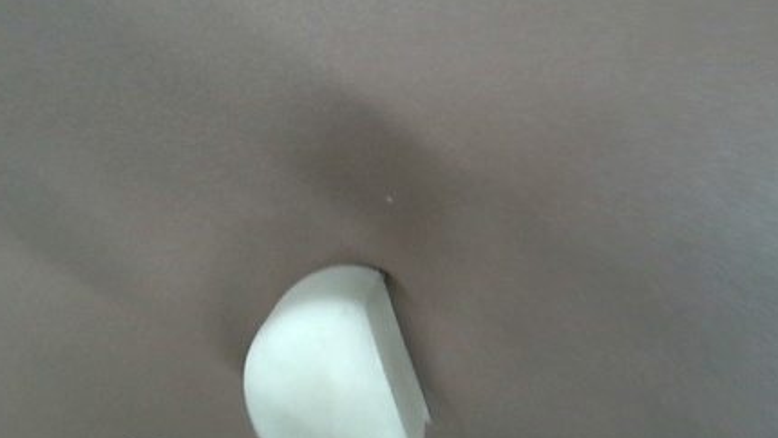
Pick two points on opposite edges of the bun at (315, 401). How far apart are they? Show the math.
Real size ≈ 4.9 cm
Endpoints: (252, 423), (413, 368)
Apparent size = √((413 − 252)² + (423 − 368)²) = 170 px
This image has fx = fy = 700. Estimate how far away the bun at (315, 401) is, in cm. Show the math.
Depth = focal length × real size / apparent size = 700 × 4.9 / 170 = 20.2 cm
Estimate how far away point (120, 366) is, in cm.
22.1
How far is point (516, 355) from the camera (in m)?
0.216
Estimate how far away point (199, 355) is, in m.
0.219
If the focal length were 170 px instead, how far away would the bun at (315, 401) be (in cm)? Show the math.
Depth = focal length × real size / apparent size = 170 × 4.9 / 170 = 4.9 cm
